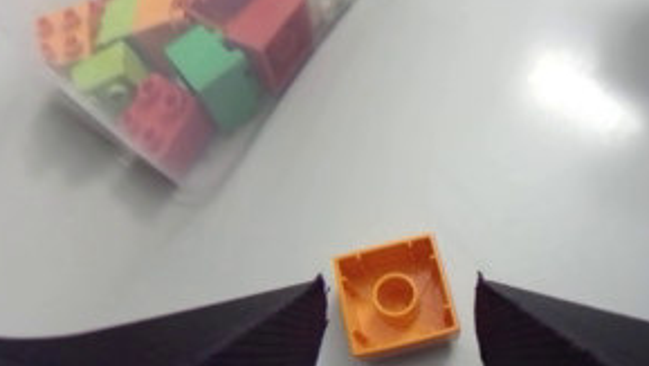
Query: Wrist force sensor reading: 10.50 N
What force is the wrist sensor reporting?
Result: The wrist force sensor is reporting 10.50 N.
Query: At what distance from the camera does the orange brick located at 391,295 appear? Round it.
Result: approximately 6 inches
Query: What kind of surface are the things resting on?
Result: They are resting on a smooth, shiny, light grey or whitish surface.
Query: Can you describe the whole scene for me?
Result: A robot's dark gripper fingers are positioned on either side of an orange toy brick lying upside down, with its hollow underside showing. Nearby, a clear container holds red, green and orange bricks. Everything is on a pale, shiny surface with a bright reflection on it.
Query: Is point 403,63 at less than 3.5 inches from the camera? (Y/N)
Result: N
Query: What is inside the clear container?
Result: Several colourful toy bricks are inside the clear container.
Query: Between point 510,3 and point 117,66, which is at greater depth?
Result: point 510,3
